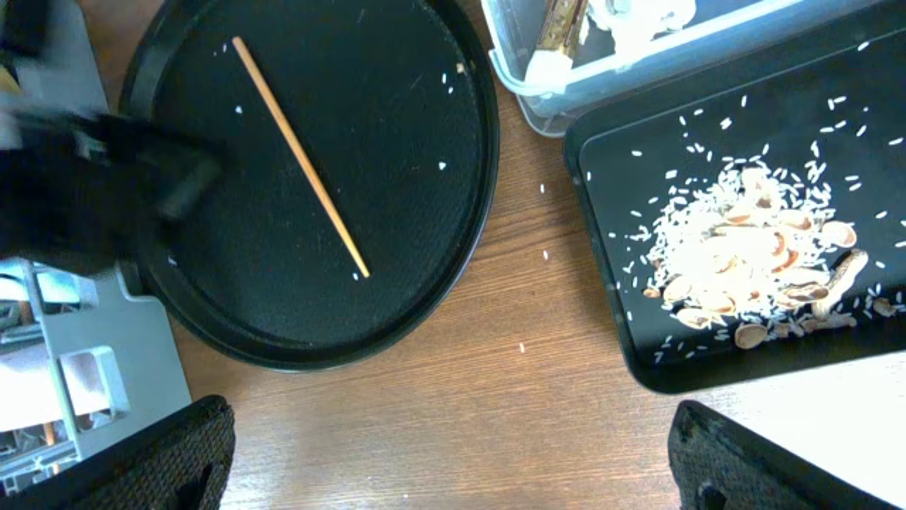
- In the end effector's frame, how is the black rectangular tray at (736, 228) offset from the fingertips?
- right 19.4 cm, then down 4.2 cm, then forward 21.9 cm
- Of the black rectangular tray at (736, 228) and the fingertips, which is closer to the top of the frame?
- the black rectangular tray at (736, 228)
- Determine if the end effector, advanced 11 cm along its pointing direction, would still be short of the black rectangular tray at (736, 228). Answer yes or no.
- yes
